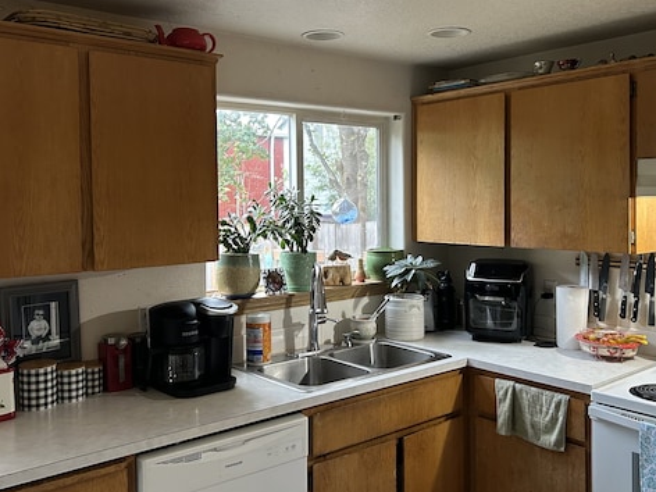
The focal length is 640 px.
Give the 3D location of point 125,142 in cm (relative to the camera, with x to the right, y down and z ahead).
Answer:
(-68, -35, 218)

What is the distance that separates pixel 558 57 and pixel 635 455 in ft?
5.96

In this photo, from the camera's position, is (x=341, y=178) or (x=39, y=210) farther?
(x=341, y=178)

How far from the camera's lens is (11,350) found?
2128 millimetres

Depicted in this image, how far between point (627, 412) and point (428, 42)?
1.74 meters

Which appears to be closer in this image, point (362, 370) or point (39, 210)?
point (39, 210)

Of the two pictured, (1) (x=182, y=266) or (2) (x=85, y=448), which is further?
(1) (x=182, y=266)

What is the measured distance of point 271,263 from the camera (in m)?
3.06

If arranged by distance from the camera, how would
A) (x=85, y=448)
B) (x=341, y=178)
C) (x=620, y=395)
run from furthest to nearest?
(x=341, y=178)
(x=620, y=395)
(x=85, y=448)

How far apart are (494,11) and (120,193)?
154cm

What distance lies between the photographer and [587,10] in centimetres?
240

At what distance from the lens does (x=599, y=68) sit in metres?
2.59

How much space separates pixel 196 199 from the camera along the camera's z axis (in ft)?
7.73

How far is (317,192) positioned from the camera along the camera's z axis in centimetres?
322

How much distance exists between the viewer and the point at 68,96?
2.05 metres

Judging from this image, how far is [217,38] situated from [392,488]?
1.98m

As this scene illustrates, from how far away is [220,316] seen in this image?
2338 millimetres

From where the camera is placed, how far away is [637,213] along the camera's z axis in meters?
2.53

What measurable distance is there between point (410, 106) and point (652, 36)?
1.21 m

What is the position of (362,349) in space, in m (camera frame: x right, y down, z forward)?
(0.16, 0.48, 3.04)

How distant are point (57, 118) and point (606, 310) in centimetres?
240

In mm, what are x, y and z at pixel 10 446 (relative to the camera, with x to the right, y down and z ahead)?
(-882, 556, 1845)

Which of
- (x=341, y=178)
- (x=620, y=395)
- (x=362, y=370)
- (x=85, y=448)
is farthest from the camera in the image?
(x=341, y=178)
